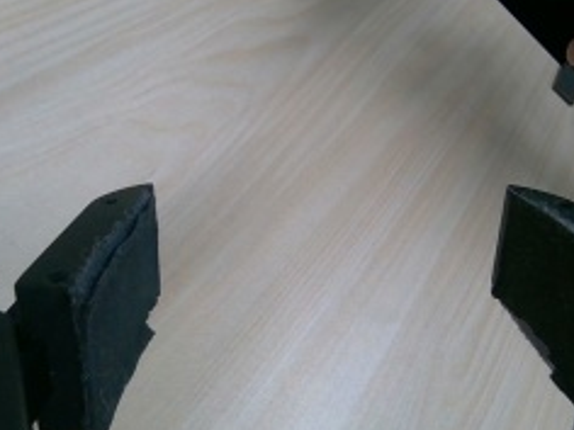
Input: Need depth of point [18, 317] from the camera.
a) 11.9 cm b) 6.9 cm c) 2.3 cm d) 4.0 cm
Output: b
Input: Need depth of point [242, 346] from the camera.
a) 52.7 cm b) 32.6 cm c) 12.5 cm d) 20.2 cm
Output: d
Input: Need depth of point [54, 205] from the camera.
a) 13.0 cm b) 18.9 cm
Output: b
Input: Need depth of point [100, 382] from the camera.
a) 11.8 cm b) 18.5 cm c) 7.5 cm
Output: c
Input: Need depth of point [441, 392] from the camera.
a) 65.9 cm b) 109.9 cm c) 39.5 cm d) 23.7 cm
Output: d
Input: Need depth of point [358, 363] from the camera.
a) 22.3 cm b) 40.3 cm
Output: a
